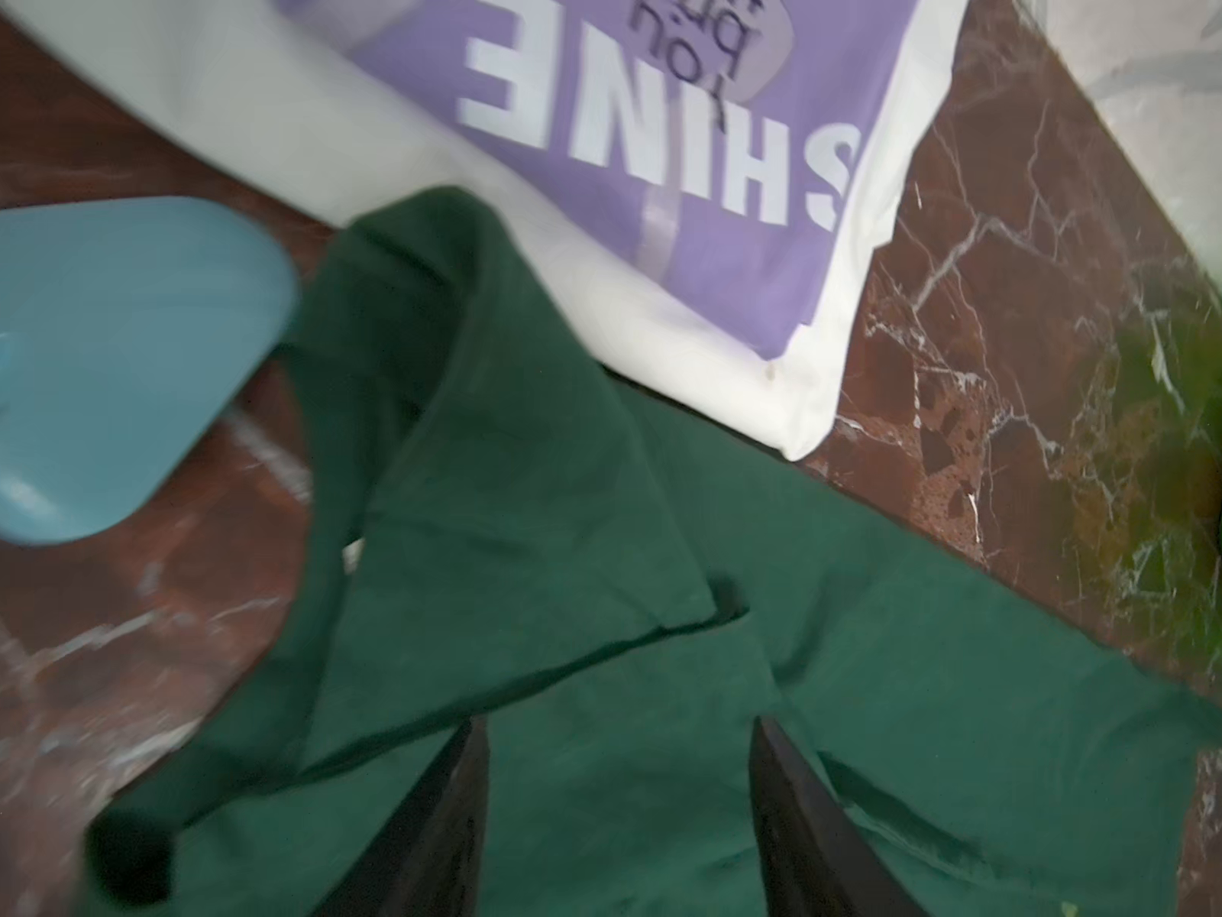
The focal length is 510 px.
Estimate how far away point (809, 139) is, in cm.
17.8
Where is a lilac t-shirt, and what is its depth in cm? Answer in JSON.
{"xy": [684, 119], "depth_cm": 15.6}
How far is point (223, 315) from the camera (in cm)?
14.0
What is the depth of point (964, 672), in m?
0.288
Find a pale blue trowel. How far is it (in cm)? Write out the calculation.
Location: (83, 326)
Edges: (92, 202), (92, 533)
Size in the image = 533 - 202 = 331 px
Physical size ≈ 7.7 cm
Depth = focal length · physical size / size in the image = 510 · 7.7 / 331 = 11.9 cm
